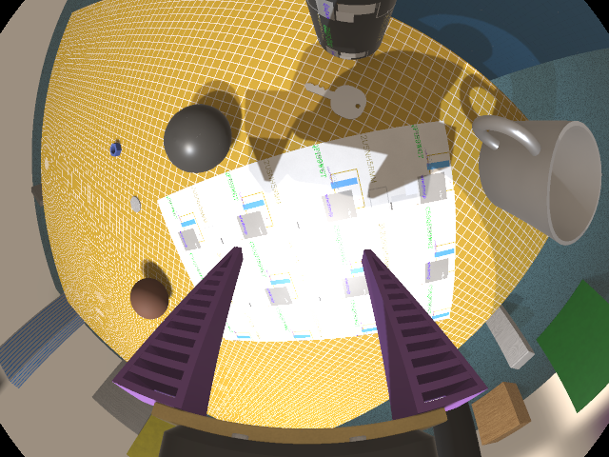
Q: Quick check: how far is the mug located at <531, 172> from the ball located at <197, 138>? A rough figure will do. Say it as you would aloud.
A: nine inches
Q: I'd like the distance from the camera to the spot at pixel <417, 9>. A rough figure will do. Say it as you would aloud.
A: eleven inches
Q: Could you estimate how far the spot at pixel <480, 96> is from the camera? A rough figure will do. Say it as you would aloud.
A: five inches
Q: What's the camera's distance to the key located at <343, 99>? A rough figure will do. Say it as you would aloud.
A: six inches
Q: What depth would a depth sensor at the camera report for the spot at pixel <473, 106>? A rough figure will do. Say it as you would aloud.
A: five inches
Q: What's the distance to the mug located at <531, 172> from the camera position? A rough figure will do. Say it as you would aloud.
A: three inches
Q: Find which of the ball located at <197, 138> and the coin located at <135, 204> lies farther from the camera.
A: the coin
